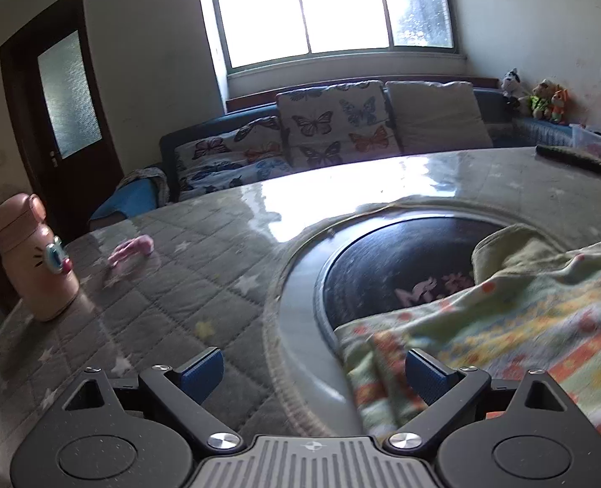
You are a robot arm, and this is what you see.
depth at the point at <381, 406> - 14.1 cm
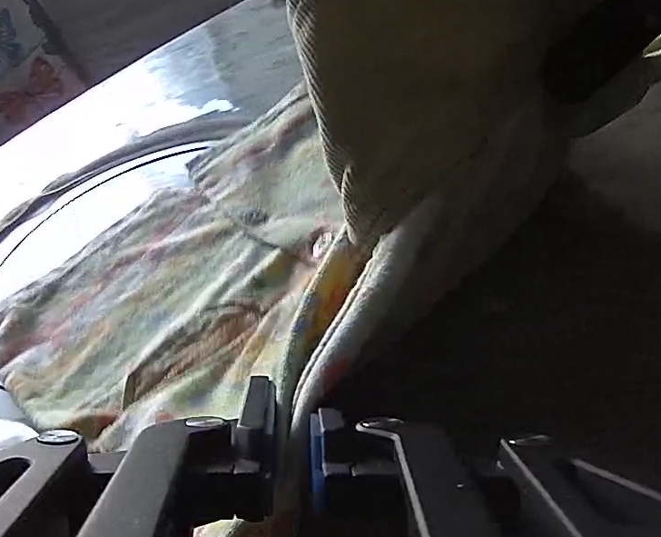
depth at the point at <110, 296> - 35.2 cm
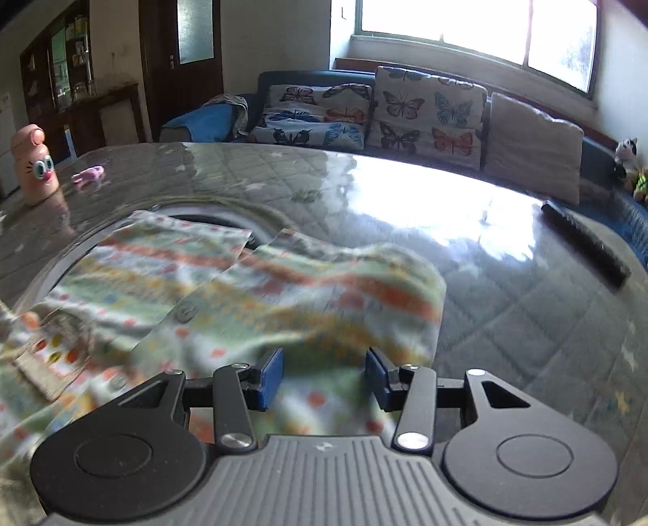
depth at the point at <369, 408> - 14.6 cm
